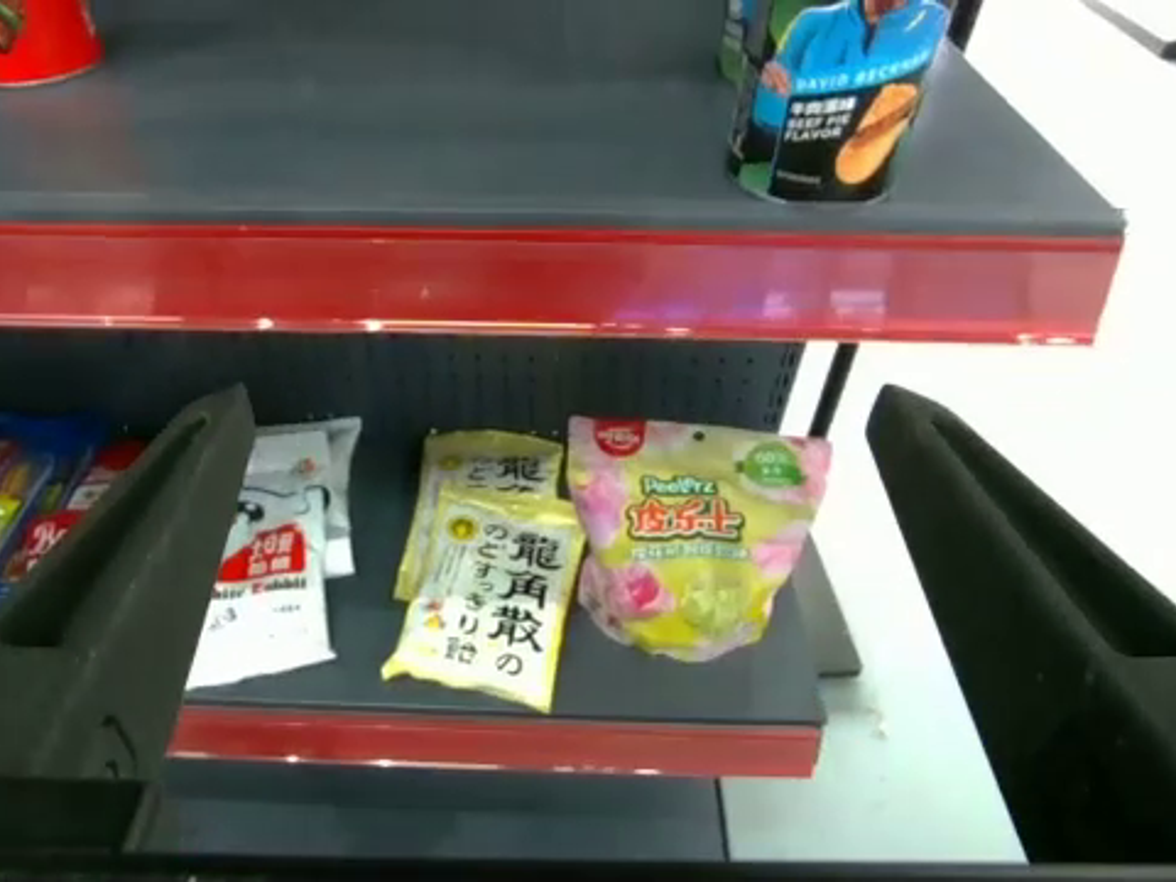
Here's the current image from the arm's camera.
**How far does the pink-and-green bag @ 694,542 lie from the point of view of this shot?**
58.3 cm

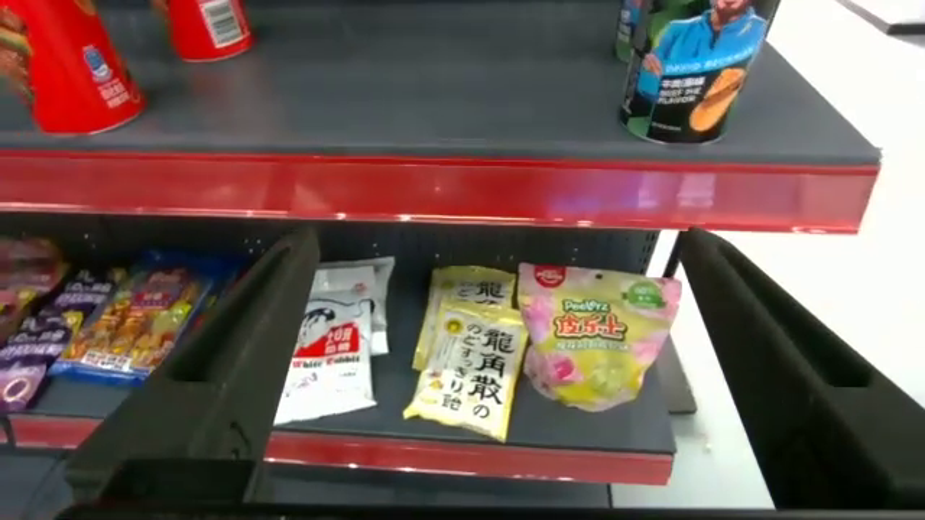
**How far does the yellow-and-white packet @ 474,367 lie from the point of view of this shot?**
64.5 cm

